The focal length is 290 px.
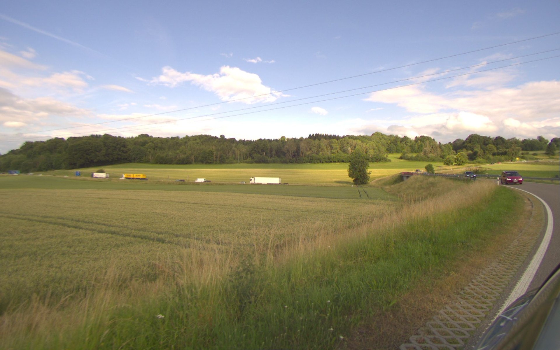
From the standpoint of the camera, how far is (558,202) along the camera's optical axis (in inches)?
588

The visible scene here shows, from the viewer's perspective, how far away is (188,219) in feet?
91.4

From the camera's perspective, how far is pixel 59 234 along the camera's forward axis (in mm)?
19581

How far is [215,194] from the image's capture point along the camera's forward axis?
64.5m

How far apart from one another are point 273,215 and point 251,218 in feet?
10.8

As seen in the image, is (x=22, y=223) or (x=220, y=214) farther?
(x=220, y=214)

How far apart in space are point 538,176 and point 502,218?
155ft

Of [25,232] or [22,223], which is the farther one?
[22,223]

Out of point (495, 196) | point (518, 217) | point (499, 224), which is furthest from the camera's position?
point (495, 196)

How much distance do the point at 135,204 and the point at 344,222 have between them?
27722 millimetres

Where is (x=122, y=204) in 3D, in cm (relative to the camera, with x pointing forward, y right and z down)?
(3802, -2019, 417)

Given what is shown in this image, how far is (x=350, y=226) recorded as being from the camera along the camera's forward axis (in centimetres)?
2802

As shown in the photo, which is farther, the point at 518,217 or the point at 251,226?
the point at 251,226

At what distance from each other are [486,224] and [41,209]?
39.1m

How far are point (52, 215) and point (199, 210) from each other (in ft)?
46.4

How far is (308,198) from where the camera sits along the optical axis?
210 feet

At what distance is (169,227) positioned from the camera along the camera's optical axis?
79.5ft

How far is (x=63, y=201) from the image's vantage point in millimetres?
43189

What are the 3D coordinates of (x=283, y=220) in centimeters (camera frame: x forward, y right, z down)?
(2928, 71, 481)

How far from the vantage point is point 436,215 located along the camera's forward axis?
9300mm

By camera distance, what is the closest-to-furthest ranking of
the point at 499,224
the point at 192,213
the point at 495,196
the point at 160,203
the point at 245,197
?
1. the point at 499,224
2. the point at 495,196
3. the point at 192,213
4. the point at 160,203
5. the point at 245,197

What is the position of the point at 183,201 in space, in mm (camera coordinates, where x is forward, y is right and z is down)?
(47060, -15041, 4616)

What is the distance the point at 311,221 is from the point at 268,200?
24372mm
